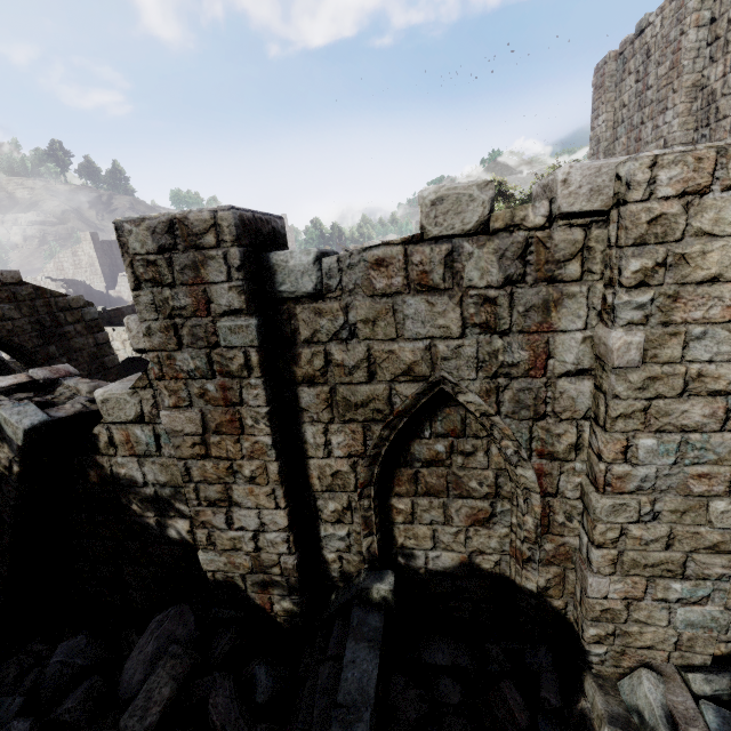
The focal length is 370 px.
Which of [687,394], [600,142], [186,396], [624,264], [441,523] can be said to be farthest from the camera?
[600,142]

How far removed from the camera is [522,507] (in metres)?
4.23

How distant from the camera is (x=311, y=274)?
3752 mm

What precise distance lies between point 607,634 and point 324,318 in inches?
185

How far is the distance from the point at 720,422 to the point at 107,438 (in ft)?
22.2

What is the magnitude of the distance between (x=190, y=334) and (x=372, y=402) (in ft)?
6.82

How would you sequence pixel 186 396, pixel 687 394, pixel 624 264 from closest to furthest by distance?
1. pixel 624 264
2. pixel 687 394
3. pixel 186 396

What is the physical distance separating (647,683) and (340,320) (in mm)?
4972

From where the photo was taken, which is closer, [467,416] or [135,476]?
[467,416]

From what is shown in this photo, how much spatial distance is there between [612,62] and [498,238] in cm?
1657

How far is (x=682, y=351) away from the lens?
10.2 ft

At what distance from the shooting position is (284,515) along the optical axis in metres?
4.36

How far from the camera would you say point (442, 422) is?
4328 mm

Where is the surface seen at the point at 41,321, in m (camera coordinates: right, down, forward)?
(-10.23, -1.39, 11.55)

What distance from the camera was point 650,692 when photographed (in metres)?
3.75

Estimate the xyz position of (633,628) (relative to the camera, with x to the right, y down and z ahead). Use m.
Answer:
(2.94, 2.89, 4.01)

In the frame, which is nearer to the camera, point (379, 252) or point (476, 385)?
point (379, 252)

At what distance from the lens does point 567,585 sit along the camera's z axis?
439 cm

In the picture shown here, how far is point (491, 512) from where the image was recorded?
458 centimetres

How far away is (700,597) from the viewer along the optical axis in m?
3.76

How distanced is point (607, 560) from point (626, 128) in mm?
15866

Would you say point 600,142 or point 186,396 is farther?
point 600,142

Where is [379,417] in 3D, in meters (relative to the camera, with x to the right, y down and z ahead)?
(0.16, 0.59, 4.15)
